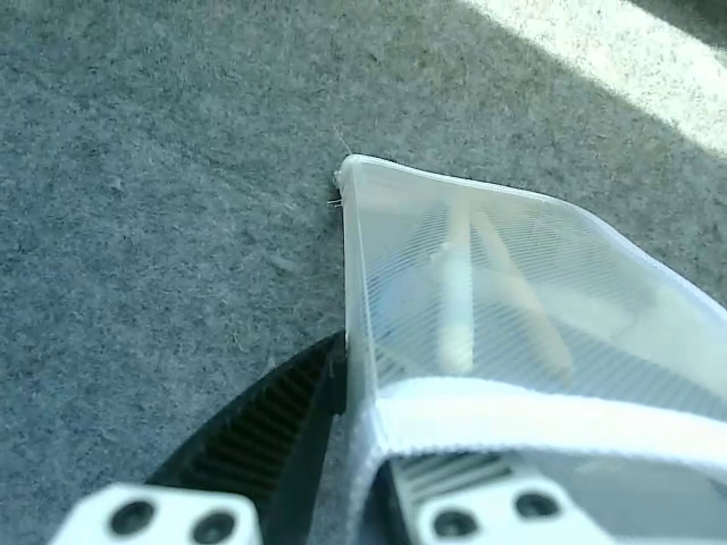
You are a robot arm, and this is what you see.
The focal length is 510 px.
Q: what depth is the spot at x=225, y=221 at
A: 27.4 centimeters
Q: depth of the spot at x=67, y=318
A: 26.9 centimeters
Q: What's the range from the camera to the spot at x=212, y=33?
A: 27.3 centimeters
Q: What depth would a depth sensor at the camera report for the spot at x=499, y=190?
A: 28.1 centimeters
